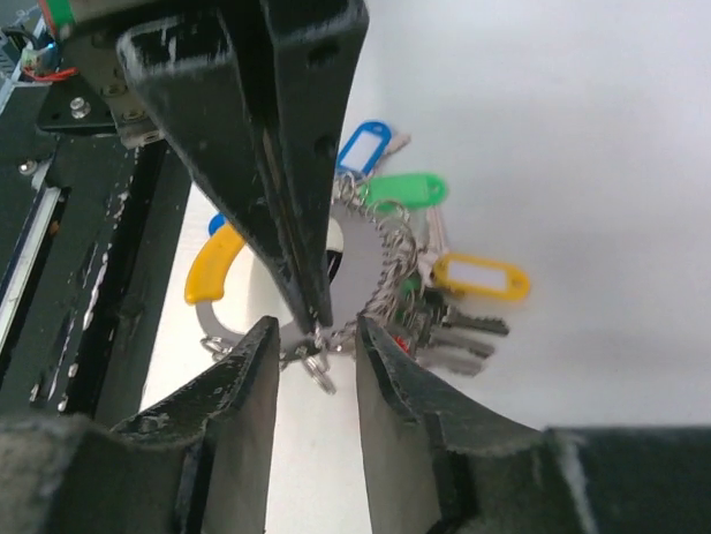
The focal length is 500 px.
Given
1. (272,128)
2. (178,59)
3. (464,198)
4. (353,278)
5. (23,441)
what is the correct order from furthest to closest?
(464,198) → (353,278) → (272,128) → (178,59) → (23,441)

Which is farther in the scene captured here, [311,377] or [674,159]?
[674,159]

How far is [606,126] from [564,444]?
317mm

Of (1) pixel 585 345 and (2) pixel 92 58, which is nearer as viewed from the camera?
(2) pixel 92 58

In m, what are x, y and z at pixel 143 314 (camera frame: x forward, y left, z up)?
(0.282, 0.125, -0.028)

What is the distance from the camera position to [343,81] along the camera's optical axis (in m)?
0.118

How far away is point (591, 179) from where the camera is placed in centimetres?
28.8

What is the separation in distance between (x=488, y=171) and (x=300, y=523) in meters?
0.212

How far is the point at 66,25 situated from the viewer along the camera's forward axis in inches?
3.53

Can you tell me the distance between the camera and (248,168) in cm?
13.2

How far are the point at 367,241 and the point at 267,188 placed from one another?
0.101 meters

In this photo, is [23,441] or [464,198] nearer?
[23,441]

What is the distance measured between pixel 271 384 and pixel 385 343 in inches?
1.12

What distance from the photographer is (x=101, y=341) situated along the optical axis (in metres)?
0.271

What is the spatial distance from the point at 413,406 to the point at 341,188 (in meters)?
0.208

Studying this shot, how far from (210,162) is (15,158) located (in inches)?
11.05

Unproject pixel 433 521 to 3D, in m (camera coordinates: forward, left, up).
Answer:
(0.057, -0.009, -0.029)

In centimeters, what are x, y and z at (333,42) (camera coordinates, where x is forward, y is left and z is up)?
(10.5, 0.5, 4.8)

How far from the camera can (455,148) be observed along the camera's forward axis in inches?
11.99

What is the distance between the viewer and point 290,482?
0.224 m

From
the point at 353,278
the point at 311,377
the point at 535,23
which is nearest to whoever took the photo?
the point at 353,278

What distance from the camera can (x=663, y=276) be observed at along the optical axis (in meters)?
0.259

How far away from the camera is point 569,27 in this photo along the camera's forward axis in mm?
344
